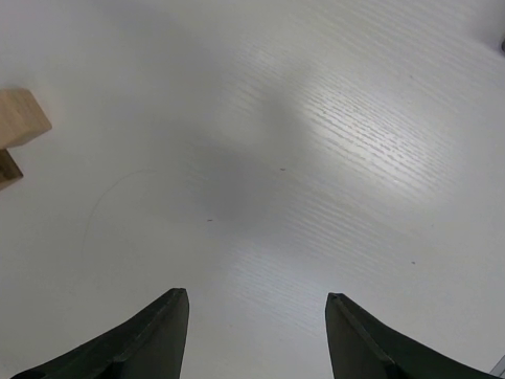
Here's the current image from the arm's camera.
[request] Would a leftward sideways sweep of the gripper, in the camera's view, be the direction that could clip the tan cube at pixel column 9, row 117? Return JSON.
[reply] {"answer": "yes"}
[request] Turning the photo 90 degrees so its right edge becomes the bottom, would the tan cube at pixel column 9, row 117 be below or above the gripper? Return JSON.
[reply] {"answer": "above"}
